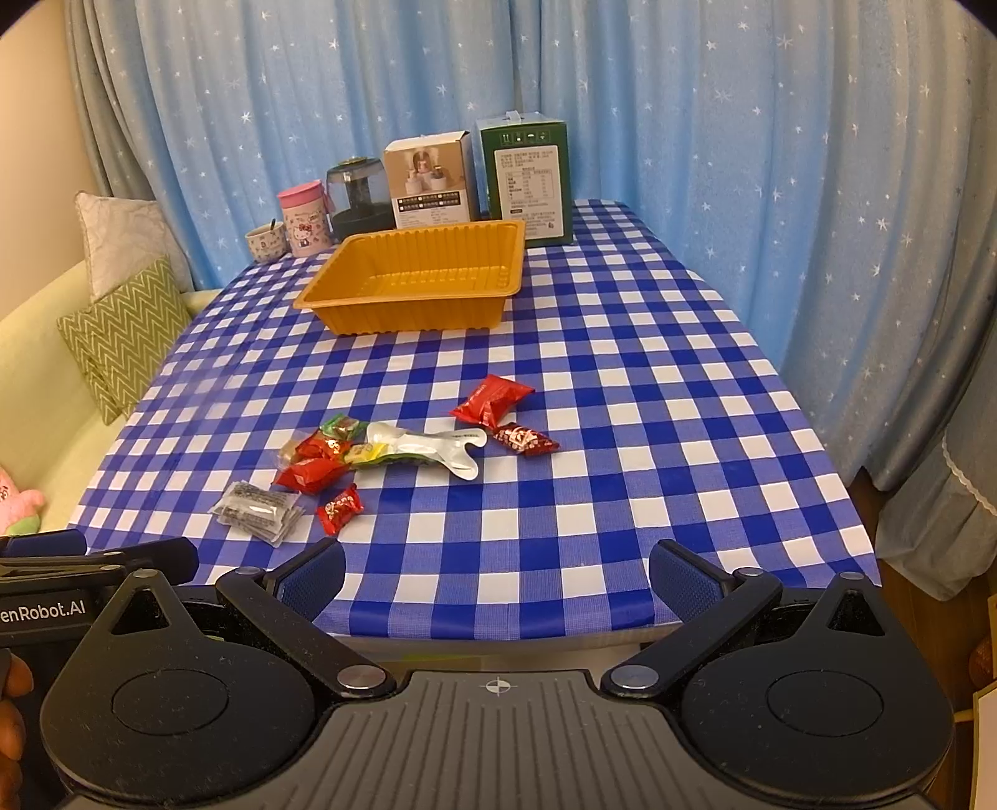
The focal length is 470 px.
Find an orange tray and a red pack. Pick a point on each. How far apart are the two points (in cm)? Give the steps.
Orange tray: pixel (444, 276), depth ≈ 63.5 cm
Red pack: pixel (496, 395), depth ≈ 40.3 cm
Difference in the image plane ≈ 20.2 cm
Depth difference = 63.5 - 40.3 = 23.2 cm
Straight-line distance = √(difference in the image plane² + depth difference²) = √(20.2² + 23.2²) = 30.8 cm
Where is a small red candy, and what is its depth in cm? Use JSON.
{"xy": [334, 516], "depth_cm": 33.8}
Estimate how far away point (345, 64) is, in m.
0.774
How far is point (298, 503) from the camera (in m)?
0.368
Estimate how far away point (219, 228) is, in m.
1.189
